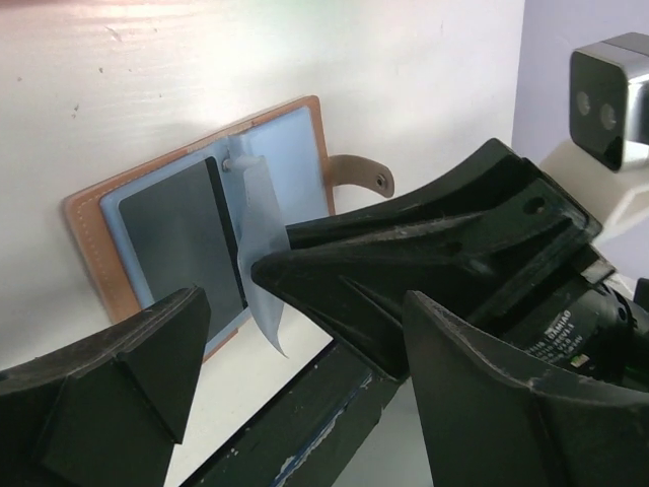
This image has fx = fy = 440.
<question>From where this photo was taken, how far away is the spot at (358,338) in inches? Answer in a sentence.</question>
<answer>The camera is 7.5 inches from the spot at (358,338).</answer>
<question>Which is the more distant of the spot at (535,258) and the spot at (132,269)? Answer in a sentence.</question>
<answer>The spot at (132,269) is further.</answer>
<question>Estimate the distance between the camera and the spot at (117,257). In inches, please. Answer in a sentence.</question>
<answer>I'd say 7.0 inches.</answer>
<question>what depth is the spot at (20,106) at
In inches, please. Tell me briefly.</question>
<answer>Close to 5.6 inches.</answer>
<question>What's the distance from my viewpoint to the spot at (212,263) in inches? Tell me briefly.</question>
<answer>Roughly 8.6 inches from the viewpoint.</answer>
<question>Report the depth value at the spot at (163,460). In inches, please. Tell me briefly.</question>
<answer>Depth: 4.2 inches.</answer>
